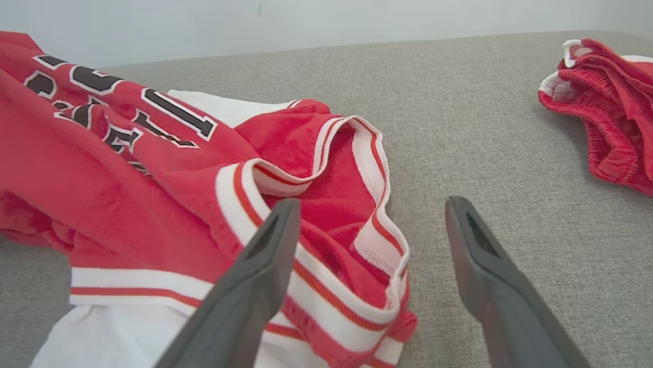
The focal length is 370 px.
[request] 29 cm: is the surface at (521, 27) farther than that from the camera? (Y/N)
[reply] Y
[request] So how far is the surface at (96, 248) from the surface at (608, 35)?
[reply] 51.0 cm
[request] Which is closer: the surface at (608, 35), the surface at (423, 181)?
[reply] the surface at (423, 181)
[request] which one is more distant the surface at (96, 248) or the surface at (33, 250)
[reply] the surface at (33, 250)
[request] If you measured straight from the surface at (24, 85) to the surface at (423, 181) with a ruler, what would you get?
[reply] 24.1 cm
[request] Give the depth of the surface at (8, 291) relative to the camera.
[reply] 20.8 cm
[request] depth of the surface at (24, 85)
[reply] 23.5 cm
